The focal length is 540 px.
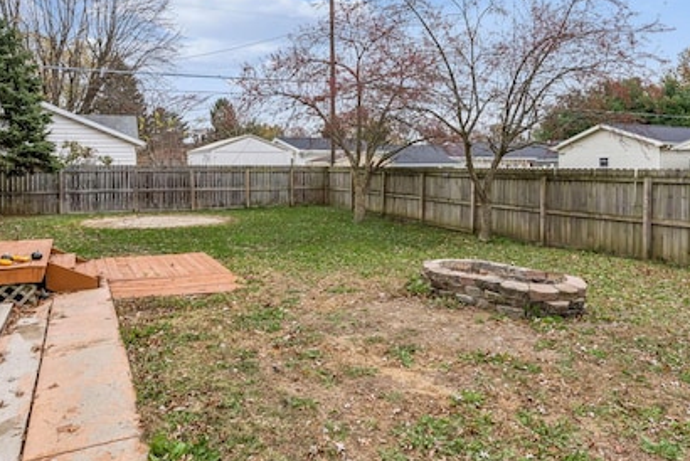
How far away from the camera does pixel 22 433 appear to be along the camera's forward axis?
2.76 m

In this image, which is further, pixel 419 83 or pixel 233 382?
pixel 419 83

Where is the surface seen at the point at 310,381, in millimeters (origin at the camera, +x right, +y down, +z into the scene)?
(-217, 954, 3577)

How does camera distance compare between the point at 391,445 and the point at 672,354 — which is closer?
the point at 391,445

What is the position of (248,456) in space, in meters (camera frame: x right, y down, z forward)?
(-0.45, 1.05, 2.64)

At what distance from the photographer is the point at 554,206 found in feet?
31.8

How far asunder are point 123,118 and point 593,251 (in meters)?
19.0

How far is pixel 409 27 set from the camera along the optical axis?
10.4m

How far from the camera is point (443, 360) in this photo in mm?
3955

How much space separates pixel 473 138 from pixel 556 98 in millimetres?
1698

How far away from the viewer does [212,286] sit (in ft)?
20.2

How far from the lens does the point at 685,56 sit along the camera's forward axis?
3305 centimetres

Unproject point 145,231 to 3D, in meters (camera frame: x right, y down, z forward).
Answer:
(-4.16, -0.01, 11.44)

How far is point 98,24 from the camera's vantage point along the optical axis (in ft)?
76.0

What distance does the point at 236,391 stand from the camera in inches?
133

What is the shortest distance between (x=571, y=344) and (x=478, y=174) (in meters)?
7.17

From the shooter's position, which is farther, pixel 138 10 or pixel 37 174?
pixel 138 10

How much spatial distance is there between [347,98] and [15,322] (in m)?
8.97

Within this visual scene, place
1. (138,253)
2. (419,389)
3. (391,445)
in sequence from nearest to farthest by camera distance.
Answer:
(391,445) < (419,389) < (138,253)

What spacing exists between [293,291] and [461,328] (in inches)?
81.6

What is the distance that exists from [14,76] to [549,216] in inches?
525

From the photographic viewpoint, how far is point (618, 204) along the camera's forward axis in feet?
28.5

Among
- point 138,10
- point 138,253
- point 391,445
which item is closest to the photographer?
point 391,445
